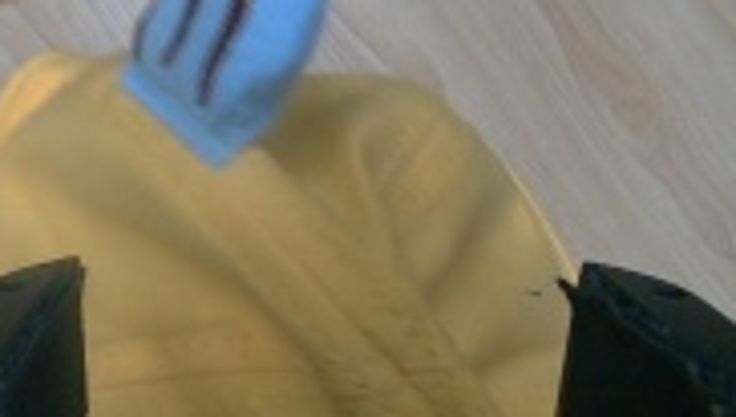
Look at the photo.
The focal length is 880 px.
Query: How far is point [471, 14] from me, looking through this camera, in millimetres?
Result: ~309 millimetres.
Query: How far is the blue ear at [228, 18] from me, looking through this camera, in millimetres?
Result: ~132 millimetres.
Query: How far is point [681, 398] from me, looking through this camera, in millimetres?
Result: ~81 millimetres.
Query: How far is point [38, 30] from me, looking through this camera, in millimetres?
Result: ~259 millimetres.
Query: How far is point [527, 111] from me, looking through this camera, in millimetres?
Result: ~304 millimetres.
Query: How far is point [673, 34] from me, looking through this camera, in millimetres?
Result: ~333 millimetres.
